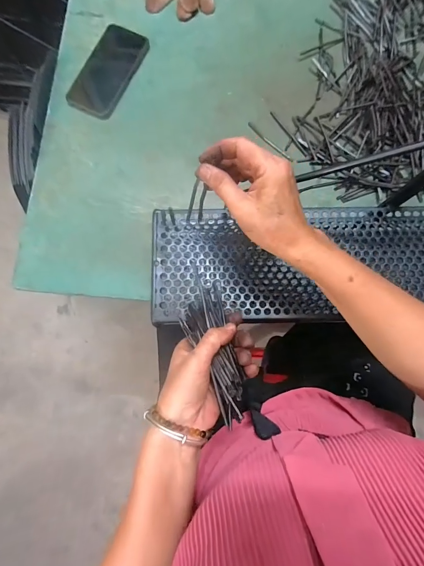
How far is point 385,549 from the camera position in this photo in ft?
0.58

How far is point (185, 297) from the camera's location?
36.2 cm

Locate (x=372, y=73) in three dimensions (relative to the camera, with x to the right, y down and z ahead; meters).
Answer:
(0.272, -0.354, 0.519)

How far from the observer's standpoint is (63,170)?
1.592 feet

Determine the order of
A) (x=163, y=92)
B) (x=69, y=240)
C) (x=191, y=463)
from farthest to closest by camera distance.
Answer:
(x=163, y=92), (x=69, y=240), (x=191, y=463)

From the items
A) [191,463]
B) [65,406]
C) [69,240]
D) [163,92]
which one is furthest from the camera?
[65,406]

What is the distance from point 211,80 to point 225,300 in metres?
0.40

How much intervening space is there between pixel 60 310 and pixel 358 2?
1109 millimetres

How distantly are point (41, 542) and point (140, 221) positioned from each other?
1.14 metres

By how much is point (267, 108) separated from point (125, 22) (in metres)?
0.29

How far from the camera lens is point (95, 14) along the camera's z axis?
537mm

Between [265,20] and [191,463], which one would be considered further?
[265,20]

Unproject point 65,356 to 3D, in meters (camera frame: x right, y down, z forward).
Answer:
(-0.500, 0.250, 1.045)

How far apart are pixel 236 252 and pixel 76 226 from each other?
0.26 m

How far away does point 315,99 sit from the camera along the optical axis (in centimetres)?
51.6

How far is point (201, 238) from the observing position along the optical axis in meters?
0.38

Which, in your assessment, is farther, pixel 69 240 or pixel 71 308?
pixel 71 308

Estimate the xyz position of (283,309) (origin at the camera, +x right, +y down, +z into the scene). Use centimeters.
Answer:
(8.5, 3.2, 36.2)

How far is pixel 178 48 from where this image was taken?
0.53 meters

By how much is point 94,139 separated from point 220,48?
10.67 inches

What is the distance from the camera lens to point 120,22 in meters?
0.53

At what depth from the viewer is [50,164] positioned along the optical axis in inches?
19.05

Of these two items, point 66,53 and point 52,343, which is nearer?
point 66,53
